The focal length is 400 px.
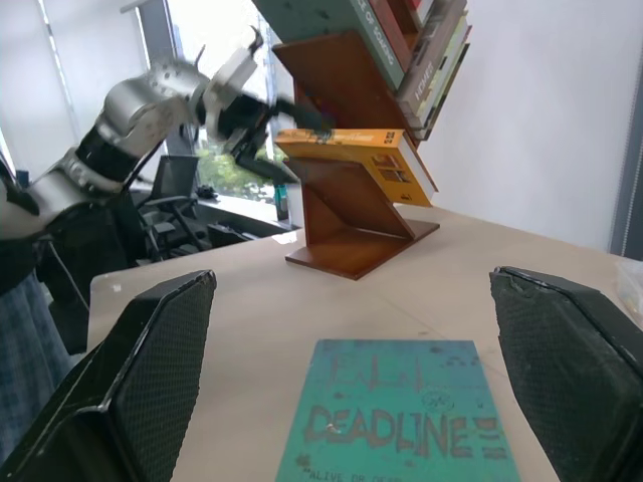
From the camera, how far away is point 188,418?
0.263 ft

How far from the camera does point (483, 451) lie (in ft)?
0.922

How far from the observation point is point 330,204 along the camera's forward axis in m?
0.755

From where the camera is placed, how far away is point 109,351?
0.065 meters

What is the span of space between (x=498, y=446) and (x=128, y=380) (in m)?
0.303

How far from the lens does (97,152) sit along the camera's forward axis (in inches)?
16.03

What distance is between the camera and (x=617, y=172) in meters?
0.824

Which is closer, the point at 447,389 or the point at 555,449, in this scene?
the point at 555,449

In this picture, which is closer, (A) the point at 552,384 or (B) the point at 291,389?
(A) the point at 552,384

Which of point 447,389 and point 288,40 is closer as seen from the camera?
point 447,389

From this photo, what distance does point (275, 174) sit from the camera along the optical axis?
467mm

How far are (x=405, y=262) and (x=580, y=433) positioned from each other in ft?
1.931

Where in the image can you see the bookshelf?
(356, 235)

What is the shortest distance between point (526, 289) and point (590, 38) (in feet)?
3.217

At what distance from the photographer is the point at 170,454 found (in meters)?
0.072

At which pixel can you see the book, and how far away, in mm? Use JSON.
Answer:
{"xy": [352, 151], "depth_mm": 553}

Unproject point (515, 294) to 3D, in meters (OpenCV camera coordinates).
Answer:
(0.045, 0.012, 0.089)

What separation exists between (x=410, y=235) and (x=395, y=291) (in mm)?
177

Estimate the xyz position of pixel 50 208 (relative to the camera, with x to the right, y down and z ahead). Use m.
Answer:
(-0.277, -0.034, 0.412)
